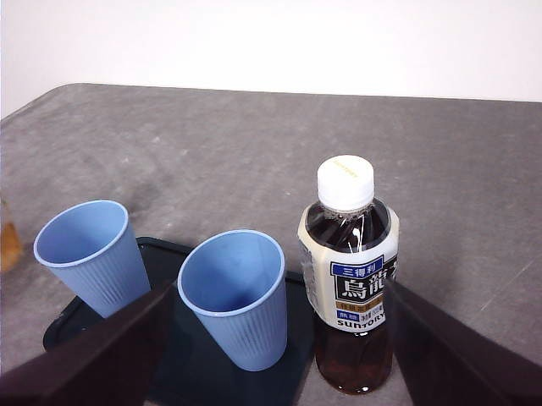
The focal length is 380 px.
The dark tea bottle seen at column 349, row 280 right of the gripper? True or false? True
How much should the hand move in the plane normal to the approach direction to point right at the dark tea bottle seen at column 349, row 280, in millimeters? Right 40mm, then down 49mm
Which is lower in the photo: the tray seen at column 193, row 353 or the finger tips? The tray seen at column 193, row 353
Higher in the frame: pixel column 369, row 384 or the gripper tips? The gripper tips
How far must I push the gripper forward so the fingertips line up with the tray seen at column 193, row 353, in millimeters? About 177mm
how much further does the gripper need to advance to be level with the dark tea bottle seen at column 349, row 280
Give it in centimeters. About 8.3cm
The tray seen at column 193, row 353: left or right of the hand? Left
